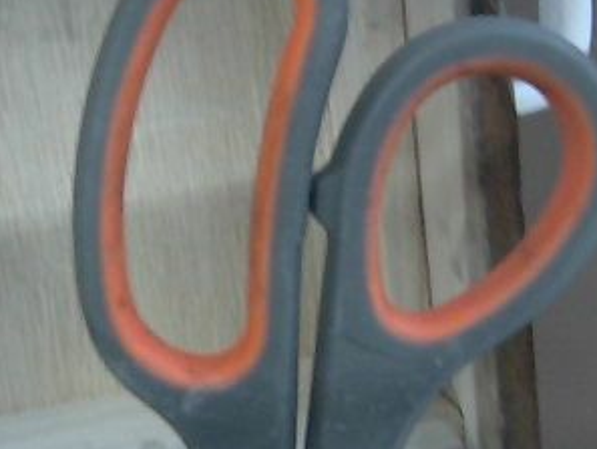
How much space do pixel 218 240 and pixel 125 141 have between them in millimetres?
110

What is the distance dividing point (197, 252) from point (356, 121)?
12.1cm

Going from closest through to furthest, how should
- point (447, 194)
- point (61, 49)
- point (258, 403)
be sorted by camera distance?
point (258, 403) → point (447, 194) → point (61, 49)

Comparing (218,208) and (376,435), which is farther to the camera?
(218,208)

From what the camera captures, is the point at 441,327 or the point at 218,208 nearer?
the point at 441,327

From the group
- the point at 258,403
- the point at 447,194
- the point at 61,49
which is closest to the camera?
the point at 258,403

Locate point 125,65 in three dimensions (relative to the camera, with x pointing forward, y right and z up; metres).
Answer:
(0.140, -0.026, 0.024)

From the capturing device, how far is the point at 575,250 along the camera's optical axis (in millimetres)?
142

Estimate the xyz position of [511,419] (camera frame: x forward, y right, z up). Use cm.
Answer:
(20.9, 4.6, -4.3)

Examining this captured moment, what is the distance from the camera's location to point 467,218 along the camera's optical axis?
0.665ft

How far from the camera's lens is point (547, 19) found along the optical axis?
0.228 meters

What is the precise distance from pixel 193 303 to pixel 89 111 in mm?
117

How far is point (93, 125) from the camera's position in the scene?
0.459ft

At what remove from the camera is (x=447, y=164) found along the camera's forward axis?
0.675 feet

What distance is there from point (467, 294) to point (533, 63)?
35mm

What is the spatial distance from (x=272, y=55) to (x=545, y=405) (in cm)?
22.3

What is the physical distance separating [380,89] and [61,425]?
0.143 m

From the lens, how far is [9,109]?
0.760 ft

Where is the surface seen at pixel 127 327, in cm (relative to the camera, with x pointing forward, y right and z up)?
(13.7, -2.5, -1.5)

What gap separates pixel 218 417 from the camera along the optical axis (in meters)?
0.136

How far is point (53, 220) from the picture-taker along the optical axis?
0.239 metres

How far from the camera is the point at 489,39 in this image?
13.7 centimetres

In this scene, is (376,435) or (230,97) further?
(230,97)
